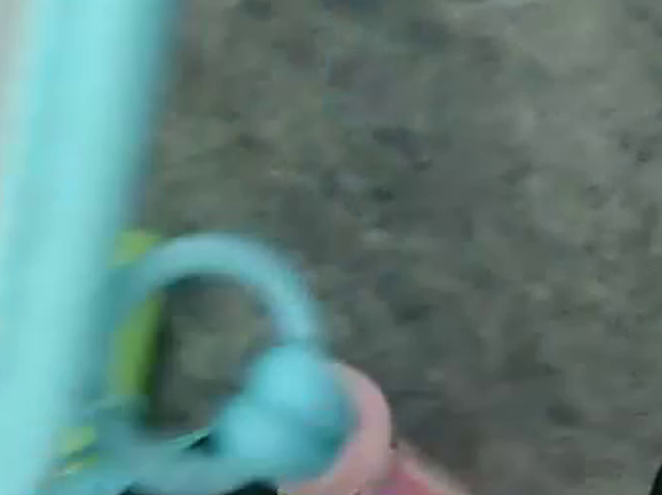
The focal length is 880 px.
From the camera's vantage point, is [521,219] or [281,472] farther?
[521,219]

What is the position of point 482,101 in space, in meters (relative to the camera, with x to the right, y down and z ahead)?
(0.027, -0.026, 0.159)

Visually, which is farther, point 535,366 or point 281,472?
point 535,366

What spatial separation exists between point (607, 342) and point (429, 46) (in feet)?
0.202

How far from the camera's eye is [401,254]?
0.517 feet

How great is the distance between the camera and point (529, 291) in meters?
0.157

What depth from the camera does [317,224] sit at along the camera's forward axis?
0.158 metres

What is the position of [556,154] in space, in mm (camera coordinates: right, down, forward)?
(40, -17, 158)

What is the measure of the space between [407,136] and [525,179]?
0.022 m

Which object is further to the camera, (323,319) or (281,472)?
(323,319)

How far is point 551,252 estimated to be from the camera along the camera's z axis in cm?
15.7

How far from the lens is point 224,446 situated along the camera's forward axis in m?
0.113

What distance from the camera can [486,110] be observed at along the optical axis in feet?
0.520

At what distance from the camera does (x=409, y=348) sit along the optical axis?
15.7 centimetres

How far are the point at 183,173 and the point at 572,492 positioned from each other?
9.0cm

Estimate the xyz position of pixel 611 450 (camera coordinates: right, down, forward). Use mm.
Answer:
(50, 36, 155)

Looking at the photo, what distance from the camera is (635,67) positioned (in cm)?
15.8

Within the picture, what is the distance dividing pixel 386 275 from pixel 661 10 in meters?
0.067

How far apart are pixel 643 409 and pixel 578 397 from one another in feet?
0.038

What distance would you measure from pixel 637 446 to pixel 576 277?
1.26 inches

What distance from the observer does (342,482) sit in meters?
0.142
